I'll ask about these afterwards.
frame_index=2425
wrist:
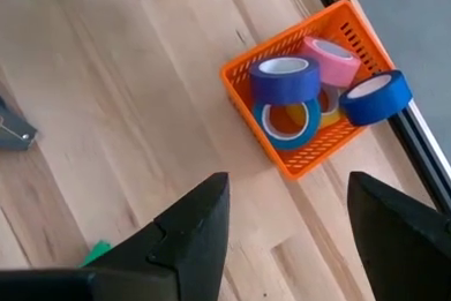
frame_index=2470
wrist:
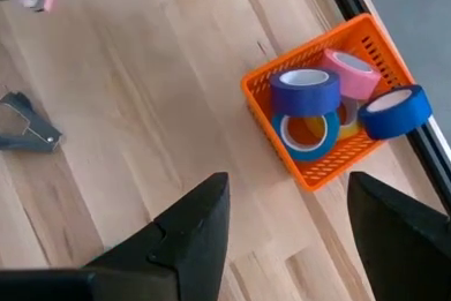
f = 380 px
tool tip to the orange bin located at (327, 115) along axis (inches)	8.4
